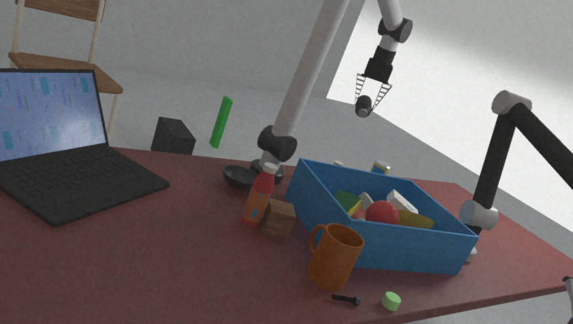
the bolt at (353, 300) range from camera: 33 in.
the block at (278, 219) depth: 38 in.
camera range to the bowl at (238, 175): 46 in.
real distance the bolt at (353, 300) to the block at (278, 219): 9 in.
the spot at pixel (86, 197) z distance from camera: 33 in.
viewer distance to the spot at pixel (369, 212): 40 in.
